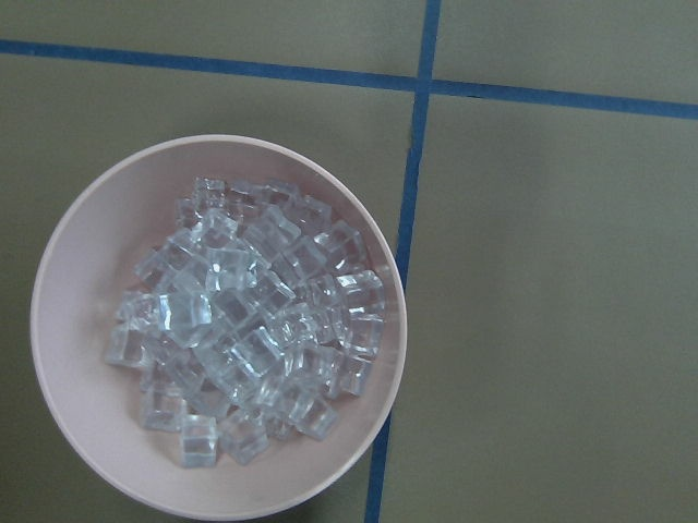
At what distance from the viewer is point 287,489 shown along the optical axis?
305mm

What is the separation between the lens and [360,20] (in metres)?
0.363

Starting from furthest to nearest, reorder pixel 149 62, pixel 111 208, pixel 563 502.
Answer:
pixel 149 62 > pixel 563 502 > pixel 111 208

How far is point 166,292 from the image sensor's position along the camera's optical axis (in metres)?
0.317

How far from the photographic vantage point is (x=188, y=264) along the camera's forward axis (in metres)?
0.315

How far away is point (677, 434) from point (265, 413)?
0.919 ft

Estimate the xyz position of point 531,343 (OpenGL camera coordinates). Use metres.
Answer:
(0.126, -0.059, -0.351)

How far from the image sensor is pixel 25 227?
1.232ft

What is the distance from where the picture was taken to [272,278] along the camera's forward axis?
12.20 inches

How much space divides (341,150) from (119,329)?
189mm

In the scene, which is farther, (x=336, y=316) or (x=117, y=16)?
(x=117, y=16)

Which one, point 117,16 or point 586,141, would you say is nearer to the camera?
point 586,141

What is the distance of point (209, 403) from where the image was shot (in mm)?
315

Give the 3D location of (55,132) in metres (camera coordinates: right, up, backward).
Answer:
(-0.220, 0.095, -0.376)

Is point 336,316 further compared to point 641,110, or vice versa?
point 641,110

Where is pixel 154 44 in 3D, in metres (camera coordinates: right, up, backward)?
(-0.145, 0.160, -0.372)

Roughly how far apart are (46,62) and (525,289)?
0.390 m

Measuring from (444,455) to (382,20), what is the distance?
31.3cm

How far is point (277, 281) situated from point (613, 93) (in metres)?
0.266

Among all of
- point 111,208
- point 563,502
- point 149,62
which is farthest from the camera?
point 149,62

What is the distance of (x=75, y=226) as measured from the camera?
10.93 inches

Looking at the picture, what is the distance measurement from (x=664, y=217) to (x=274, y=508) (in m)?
0.319

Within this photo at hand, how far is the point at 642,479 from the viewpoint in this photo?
345mm
